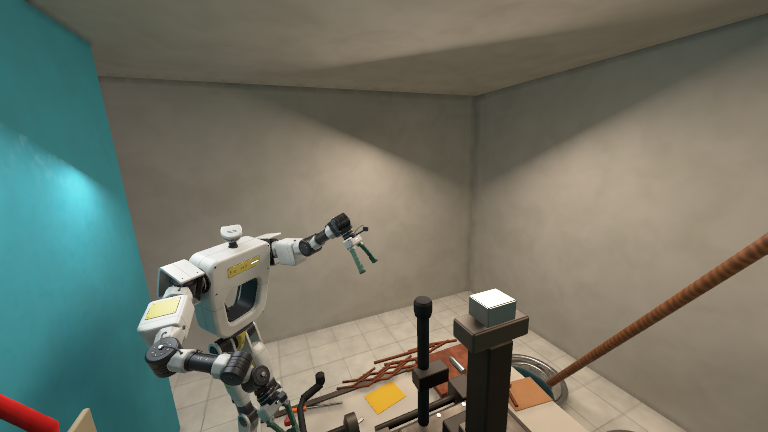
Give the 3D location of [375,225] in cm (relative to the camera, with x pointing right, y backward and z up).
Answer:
(-10.2, -338.3, -11.3)

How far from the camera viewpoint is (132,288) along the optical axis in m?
1.731

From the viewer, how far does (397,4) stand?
1.294 metres

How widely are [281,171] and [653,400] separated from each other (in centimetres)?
370.8

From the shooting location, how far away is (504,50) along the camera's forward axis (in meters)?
1.952

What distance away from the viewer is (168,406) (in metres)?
2.025

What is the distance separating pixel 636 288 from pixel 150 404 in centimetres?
351.8

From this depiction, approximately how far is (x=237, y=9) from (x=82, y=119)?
0.993 meters

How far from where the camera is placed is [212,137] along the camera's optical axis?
258.2cm

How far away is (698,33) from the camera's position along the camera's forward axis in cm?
175.3

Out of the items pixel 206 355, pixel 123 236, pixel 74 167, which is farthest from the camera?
pixel 123 236

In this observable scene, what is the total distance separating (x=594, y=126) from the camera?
235.7 cm

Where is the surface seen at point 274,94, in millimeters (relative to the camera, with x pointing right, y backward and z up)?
(-1048, -2710, 1163)

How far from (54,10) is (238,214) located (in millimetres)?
1779

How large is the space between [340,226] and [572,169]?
7.610ft

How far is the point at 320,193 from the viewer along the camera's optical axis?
3.058 metres

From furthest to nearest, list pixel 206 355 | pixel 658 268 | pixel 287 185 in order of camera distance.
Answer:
pixel 287 185
pixel 658 268
pixel 206 355

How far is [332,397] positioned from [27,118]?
1.774 metres

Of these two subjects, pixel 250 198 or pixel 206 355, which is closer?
pixel 206 355

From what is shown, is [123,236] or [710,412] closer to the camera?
[123,236]

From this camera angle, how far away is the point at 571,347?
9.105ft

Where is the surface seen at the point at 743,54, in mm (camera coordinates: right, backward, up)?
(2034, -1602, 914)

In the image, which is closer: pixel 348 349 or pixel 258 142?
pixel 258 142
